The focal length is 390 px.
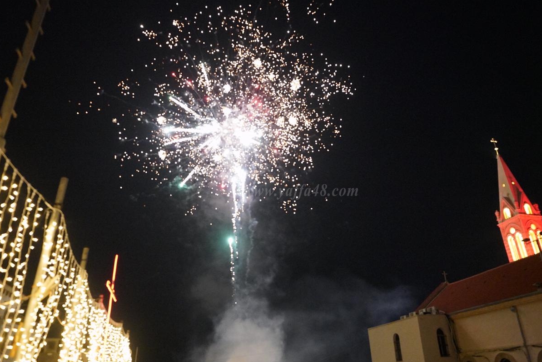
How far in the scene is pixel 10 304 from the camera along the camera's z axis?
5703 mm

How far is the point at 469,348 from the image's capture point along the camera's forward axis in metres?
23.1

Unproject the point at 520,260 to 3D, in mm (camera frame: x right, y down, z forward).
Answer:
(16647, 5287, 24919)

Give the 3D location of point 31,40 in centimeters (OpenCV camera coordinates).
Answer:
(-280, -165, 479)

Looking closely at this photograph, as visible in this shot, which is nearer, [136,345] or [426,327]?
[426,327]

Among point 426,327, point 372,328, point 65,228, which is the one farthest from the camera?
point 372,328

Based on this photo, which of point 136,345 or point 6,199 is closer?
point 6,199

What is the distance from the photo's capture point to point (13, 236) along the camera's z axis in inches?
285

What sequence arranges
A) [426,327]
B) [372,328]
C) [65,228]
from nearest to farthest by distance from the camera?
[65,228] → [426,327] → [372,328]

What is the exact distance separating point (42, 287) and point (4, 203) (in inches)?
57.1

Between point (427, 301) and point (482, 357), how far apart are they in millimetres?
10921

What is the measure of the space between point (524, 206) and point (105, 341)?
3334cm

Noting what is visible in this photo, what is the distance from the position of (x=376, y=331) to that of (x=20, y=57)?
29061 mm

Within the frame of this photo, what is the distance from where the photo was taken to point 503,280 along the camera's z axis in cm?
2470

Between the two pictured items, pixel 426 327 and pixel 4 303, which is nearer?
pixel 4 303

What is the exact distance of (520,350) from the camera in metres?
19.7

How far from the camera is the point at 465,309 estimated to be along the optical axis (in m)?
24.2

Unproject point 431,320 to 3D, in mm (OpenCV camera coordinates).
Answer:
(10526, 9119, 24644)

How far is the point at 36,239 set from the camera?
22.1ft

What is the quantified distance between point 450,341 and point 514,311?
16.5 feet

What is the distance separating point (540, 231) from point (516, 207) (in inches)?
104

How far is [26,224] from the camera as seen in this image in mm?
6245

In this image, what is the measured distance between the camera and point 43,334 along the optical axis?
732 cm
